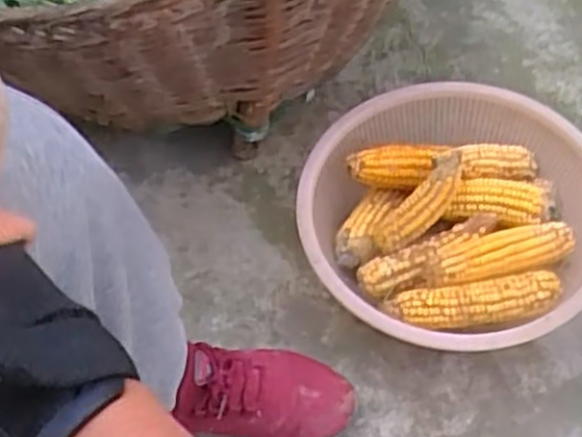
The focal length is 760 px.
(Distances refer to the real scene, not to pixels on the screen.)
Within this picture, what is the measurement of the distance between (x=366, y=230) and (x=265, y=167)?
0.530 feet

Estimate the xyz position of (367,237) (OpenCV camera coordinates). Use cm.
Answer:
(7.4, 1.8, 73.0)

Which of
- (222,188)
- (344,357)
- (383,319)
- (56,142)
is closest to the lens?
(56,142)

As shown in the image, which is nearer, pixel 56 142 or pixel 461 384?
pixel 56 142

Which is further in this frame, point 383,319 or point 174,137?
point 174,137

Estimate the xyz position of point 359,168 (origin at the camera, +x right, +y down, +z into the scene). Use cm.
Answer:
(6.5, -4.7, 72.5)

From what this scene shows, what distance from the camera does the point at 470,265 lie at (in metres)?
0.661

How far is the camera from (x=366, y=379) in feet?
2.329

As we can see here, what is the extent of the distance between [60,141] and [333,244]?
43.4cm

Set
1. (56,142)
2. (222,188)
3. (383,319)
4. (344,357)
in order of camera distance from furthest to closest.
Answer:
(222,188)
(344,357)
(383,319)
(56,142)

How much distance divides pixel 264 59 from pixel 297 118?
0.560 ft

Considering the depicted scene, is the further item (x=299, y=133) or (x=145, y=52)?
(x=299, y=133)

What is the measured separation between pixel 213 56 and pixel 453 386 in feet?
1.216

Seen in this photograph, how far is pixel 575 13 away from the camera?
3.030 ft

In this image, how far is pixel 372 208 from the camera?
0.749m

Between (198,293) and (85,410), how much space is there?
0.584m

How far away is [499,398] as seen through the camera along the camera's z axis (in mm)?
683

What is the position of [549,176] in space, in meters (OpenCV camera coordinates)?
(0.255, -0.041, 0.737)

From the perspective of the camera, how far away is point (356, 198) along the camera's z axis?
776 millimetres

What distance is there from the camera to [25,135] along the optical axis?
317 mm

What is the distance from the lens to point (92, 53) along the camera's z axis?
2.064ft

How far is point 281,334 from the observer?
738 millimetres

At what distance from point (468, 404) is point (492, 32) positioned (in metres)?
0.471
